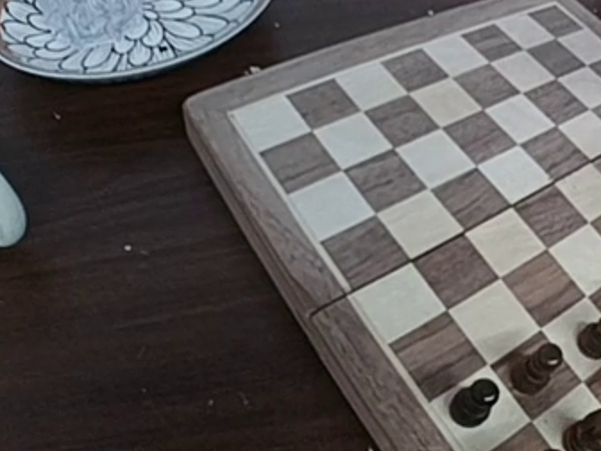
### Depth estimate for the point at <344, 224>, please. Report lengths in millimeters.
275 mm

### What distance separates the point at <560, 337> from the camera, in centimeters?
24.2 cm

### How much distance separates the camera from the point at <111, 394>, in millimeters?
255 mm

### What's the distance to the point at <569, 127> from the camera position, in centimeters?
31.2 cm

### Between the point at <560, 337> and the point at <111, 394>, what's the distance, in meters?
0.199 m

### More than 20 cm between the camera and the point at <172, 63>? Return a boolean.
True

